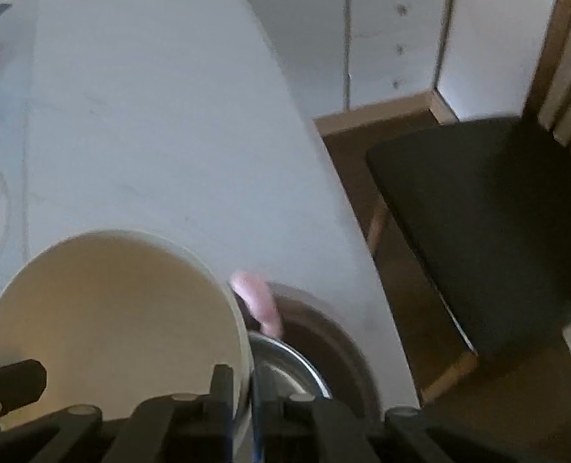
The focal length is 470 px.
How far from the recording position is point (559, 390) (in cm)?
98.0

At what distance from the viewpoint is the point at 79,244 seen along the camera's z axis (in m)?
0.160

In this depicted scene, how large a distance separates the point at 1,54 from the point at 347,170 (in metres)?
0.973

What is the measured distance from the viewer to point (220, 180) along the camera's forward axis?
0.431 meters

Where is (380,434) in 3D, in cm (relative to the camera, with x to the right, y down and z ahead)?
(1.9, 3.9, 8.4)

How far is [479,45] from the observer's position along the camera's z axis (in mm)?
1085

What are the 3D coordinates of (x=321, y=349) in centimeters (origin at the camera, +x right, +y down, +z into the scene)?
(2.3, 7.6, 29.7)

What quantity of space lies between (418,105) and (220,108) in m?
1.089

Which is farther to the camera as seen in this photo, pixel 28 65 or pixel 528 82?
pixel 528 82

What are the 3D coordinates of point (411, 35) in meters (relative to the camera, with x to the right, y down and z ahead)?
(0.348, -0.532, 1.172)

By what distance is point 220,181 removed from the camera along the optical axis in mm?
431

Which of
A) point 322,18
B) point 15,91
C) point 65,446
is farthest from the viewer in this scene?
point 322,18

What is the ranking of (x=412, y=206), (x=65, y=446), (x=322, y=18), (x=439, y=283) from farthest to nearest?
1. (x=322, y=18)
2. (x=412, y=206)
3. (x=439, y=283)
4. (x=65, y=446)

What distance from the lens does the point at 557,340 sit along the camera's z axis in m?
1.040

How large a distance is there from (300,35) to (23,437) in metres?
1.134

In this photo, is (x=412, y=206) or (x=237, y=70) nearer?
(x=237, y=70)

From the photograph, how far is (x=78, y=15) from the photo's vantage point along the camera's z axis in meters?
0.618

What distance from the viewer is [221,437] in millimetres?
88

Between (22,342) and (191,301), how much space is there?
69mm

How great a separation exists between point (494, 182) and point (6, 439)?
2.750 feet

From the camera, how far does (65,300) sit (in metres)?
0.167

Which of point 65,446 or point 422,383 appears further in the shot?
point 422,383

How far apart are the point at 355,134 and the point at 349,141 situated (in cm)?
3.5
